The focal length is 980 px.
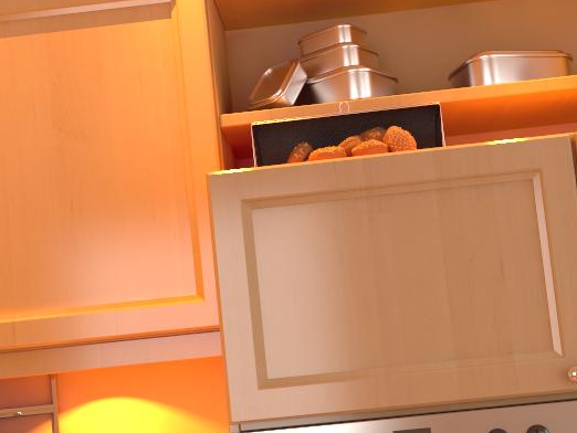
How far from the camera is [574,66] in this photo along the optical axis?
2209 millimetres

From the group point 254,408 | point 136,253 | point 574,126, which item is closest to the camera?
point 254,408

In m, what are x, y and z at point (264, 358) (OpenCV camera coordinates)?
(-0.04, 0.23, 1.57)

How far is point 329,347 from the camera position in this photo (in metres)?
1.56

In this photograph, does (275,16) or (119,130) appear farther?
(275,16)

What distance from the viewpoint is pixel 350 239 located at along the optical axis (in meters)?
1.59

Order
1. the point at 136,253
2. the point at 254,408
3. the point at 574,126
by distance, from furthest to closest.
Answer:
the point at 574,126 > the point at 136,253 > the point at 254,408

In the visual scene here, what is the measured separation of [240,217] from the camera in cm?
160

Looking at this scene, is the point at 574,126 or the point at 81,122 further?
the point at 574,126

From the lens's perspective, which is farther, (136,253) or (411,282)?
(136,253)

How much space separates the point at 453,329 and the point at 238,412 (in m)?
0.37

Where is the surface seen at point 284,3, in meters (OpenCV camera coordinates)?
(-0.01, -0.46, 2.14)

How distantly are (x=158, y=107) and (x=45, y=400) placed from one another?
2.39ft

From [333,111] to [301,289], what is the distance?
47cm

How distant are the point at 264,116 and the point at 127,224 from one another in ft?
1.11

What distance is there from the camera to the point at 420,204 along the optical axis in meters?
1.59

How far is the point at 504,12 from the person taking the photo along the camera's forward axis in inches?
88.2

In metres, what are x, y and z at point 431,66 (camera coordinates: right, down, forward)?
(0.32, -0.34, 2.23)

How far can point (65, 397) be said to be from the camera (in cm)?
217

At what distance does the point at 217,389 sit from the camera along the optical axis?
7.05 ft

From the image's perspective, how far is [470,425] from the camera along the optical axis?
1.52 metres

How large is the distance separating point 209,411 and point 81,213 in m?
0.55

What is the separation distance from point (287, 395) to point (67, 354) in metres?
0.54
